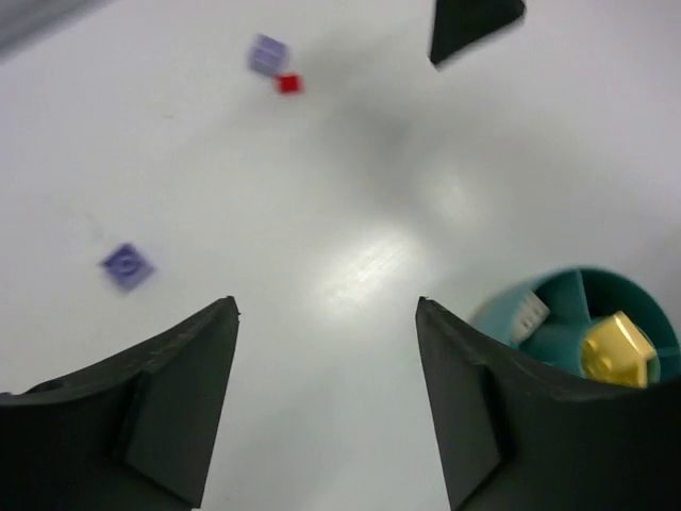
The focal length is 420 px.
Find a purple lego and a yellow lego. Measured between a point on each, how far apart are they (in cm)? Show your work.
Purple lego: at (128, 266), depth ≈ 38.0 cm
Yellow lego: at (615, 349), depth ≈ 28.8 cm
Offset in the image plane ≈ 39.1 cm
Depth offset = 38.0 - 28.8 = 9.2 cm
Distance = sqrt(offset in the image plane^2 + depth offset^2) = sqrt(39.1^2 + 9.2^2) = 40.2 cm
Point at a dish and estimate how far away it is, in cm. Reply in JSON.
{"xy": [500, 319], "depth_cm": 34.4}
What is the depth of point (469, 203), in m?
0.440
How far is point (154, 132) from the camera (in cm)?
42.7
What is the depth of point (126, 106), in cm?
42.9
